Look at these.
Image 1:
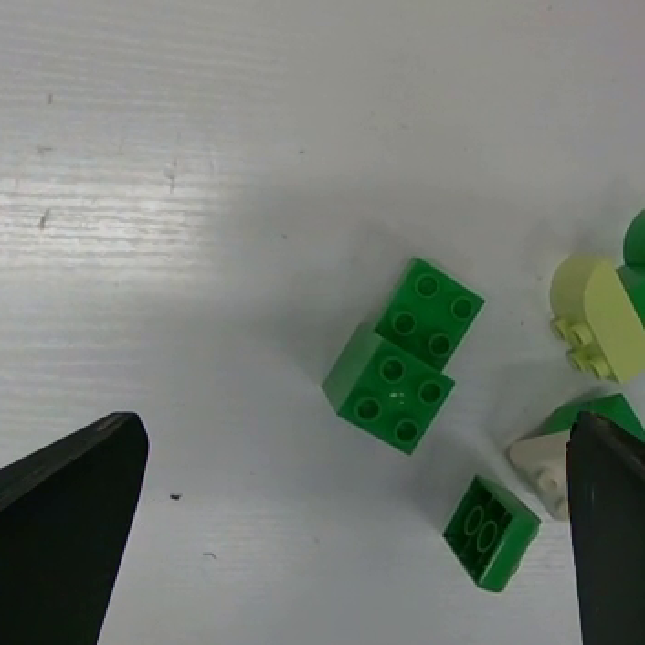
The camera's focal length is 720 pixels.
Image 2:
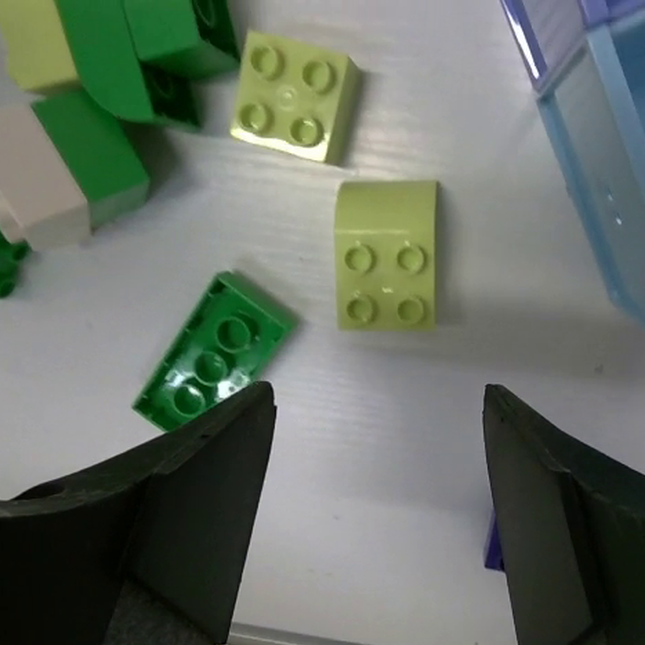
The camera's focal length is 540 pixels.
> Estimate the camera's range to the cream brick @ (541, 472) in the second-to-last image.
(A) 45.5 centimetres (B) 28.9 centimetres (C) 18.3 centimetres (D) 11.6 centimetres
B
